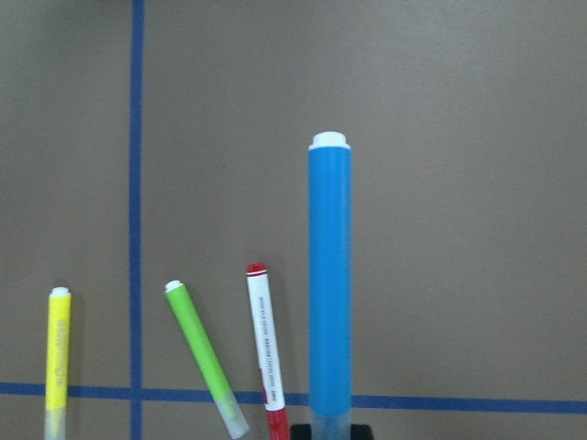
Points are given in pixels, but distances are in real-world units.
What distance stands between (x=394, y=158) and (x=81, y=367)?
0.309 metres

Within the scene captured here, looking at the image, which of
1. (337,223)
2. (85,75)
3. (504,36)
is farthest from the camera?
(85,75)

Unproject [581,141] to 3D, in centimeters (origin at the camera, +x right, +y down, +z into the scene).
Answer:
(21.7, -5.8, 31.9)

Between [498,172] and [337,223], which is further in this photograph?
[498,172]

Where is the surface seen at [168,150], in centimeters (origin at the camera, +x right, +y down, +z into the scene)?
(-10.2, -5.5, 34.3)

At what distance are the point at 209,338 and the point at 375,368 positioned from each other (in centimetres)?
13.4

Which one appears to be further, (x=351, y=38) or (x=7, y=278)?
(x=7, y=278)

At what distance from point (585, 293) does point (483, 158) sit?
129 millimetres

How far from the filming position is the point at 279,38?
33.5 centimetres

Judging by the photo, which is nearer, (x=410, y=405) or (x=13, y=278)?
(x=410, y=405)

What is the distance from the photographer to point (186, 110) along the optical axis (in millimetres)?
341

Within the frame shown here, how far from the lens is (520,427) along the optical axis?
326mm

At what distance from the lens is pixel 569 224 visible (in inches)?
12.62

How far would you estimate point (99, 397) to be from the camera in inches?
13.81

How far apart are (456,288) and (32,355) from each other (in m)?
0.352

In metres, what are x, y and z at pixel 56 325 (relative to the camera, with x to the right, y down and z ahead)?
(-0.191, 0.087, 0.339)

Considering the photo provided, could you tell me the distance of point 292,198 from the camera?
0.336m

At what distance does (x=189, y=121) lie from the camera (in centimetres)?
34.1

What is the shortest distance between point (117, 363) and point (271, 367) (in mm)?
131

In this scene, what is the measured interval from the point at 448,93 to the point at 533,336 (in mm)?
198

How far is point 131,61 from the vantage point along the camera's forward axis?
0.344 meters

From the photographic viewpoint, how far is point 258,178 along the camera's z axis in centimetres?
33.8

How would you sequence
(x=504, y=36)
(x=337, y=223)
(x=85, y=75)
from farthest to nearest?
(x=85, y=75) > (x=504, y=36) > (x=337, y=223)
